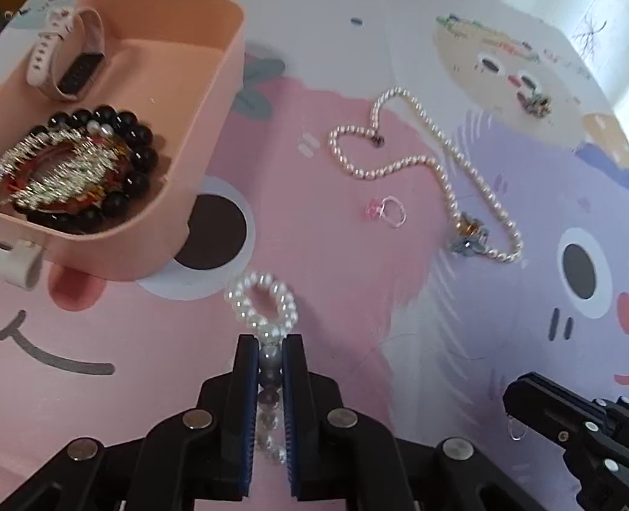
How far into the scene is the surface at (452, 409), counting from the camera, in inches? 6.8 in.
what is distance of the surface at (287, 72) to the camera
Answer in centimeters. 23.5 cm.
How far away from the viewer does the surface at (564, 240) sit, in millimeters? 228 mm.
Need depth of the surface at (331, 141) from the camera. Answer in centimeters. 21.6 cm.
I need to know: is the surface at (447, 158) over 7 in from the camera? Yes.
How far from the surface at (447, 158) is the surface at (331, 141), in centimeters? 8.0 cm.
